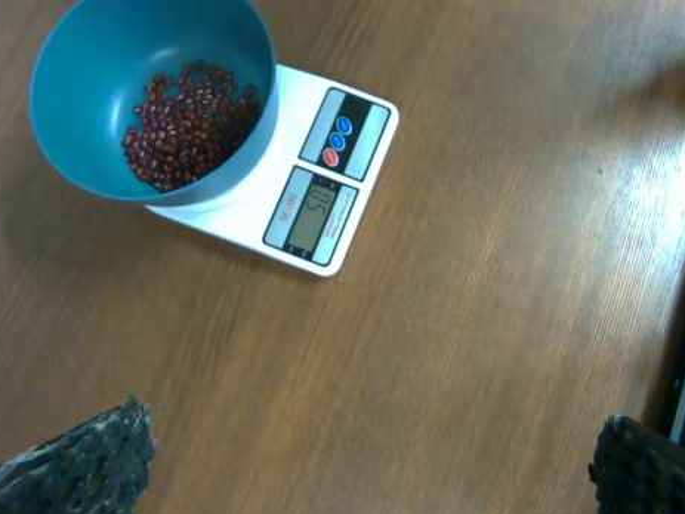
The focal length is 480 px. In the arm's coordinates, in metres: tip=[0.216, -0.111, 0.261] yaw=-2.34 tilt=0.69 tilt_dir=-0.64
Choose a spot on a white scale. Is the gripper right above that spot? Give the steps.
White scale: pixel (289, 214)
Where the gripper would land: (415, 394)
Gap right in the image ≈ -0.098 m
Gap up in the image ≈ 0.135 m
Image right, in the arm's axes = (cos(yaw), sin(yaw)) = (cos(-2.34), sin(-2.34)) = (-0.696, -0.718)
Image up, in the arm's axes = (-sin(yaw), cos(yaw)) = (0.718, -0.696)
Move = gap right × image right + gap up × image up = -0.098 × (-0.696, -0.718) + 0.135 × (0.718, -0.696) = (0.165, -0.024) m
Target = tip + move = (0.216, -0.111) + (0.165, -0.024) = (0.381, -0.135) m
Distance to move = √(0.165² + (-0.024)²) = 0.167 m
Lined up (within 0.02 m)? 0.167 ≥ 0.02, so no
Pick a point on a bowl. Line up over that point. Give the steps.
Bowl: pixel (122, 42)
Where the gripper would land: (415, 394)
Gap right in the image ≈ -0.219 m
Gap up in the image ≈ 0.256 m
Image right, in the arm's axes = (cos(yaw), sin(yaw)) = (cos(-2.34), sin(-2.34)) = (-0.696, -0.718)
Image up, in the arm's axes = (-sin(yaw), cos(yaw)) = (0.718, -0.696)
Move = gap right × image right + gap up × image up = -0.219 × (-0.696, -0.718) + 0.256 × (0.718, -0.696) = (0.336, -0.021) m
Target = tip + move = (0.216, -0.111) + (0.336, -0.021) = (0.552, -0.132) m
Distance to move = √(0.336² + (-0.021)²) = 0.337 m
Lined up before moving (within 0.02 m)? 0.337 ≥ 0.02, so no
